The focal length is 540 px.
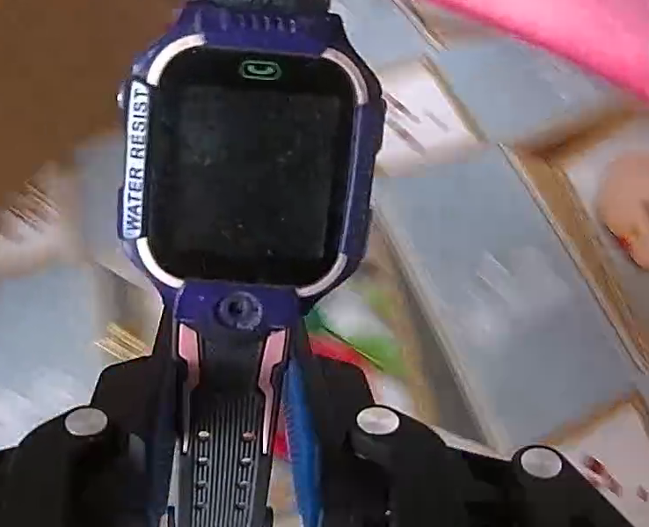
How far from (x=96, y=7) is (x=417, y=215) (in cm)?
23.0

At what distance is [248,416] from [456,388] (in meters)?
0.136

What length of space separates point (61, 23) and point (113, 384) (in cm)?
27.0

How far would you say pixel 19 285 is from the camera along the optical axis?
0.237 metres

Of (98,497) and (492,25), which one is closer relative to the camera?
(98,497)

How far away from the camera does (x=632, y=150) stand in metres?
0.306

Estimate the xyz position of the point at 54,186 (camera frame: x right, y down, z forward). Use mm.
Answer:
(-151, -41, 275)

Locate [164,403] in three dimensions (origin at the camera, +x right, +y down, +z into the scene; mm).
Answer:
(-28, 26, 94)

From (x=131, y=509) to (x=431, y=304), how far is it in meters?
0.190

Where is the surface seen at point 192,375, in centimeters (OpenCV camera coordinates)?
(-2.6, 2.3, 10.5)

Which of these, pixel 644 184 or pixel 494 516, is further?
pixel 644 184

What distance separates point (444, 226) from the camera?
10.67 inches

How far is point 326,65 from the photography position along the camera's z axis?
92 mm

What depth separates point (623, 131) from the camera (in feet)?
1.036

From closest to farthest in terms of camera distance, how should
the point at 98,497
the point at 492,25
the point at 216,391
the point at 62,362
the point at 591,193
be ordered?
the point at 98,497
the point at 216,391
the point at 62,362
the point at 591,193
the point at 492,25

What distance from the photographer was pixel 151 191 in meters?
0.094

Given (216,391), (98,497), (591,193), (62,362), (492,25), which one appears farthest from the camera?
(492,25)

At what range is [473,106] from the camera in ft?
1.069

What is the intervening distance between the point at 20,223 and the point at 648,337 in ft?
1.101

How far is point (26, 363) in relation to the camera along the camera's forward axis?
0.214 m

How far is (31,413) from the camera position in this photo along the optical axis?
201 mm

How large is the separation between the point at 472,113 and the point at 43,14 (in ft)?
0.883

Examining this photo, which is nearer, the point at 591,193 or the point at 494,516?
the point at 494,516
